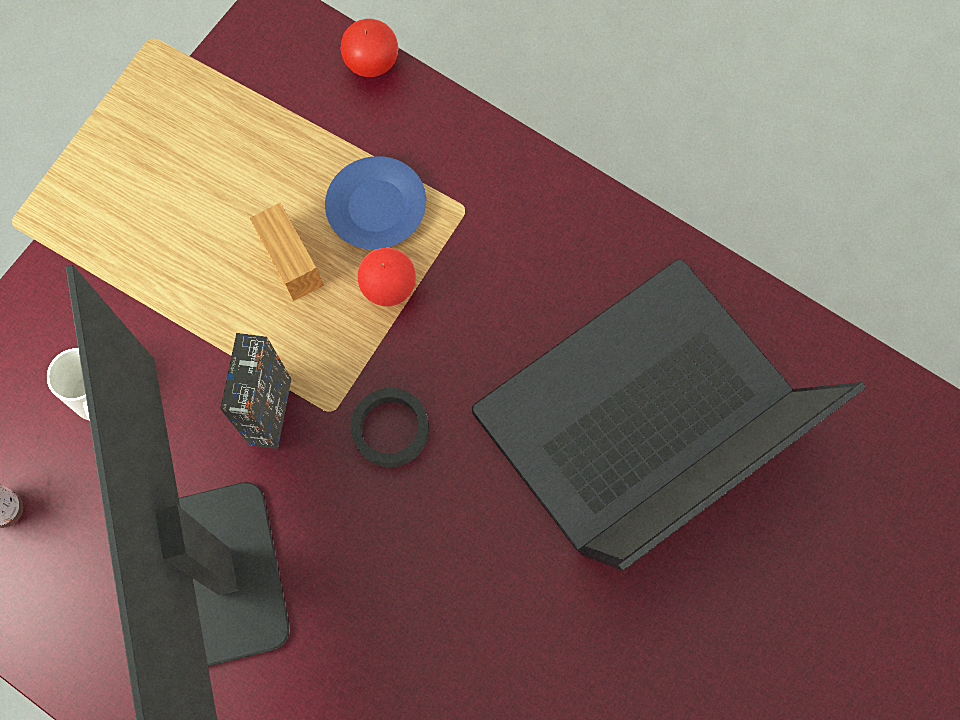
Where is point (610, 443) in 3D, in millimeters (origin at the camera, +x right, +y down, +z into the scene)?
(169, 108, 1785)

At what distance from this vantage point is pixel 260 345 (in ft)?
5.493

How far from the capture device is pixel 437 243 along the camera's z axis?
6.217ft

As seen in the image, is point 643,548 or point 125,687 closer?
point 643,548

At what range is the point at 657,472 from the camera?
69.77 inches

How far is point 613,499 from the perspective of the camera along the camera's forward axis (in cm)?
176.3

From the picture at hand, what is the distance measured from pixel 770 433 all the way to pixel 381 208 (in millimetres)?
625

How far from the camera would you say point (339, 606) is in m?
1.748

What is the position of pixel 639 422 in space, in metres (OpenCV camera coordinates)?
(0.207, 0.081, 1.792)

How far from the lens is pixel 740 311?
184.7cm

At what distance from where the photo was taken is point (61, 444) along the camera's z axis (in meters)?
1.830

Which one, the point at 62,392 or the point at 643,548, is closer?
the point at 643,548

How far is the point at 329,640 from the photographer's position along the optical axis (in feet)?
5.695

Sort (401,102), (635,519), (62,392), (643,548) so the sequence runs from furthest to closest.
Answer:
(401,102) → (62,392) → (635,519) → (643,548)

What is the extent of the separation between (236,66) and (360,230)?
1.061 ft

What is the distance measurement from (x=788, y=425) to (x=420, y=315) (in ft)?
1.715

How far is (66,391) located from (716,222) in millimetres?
1385
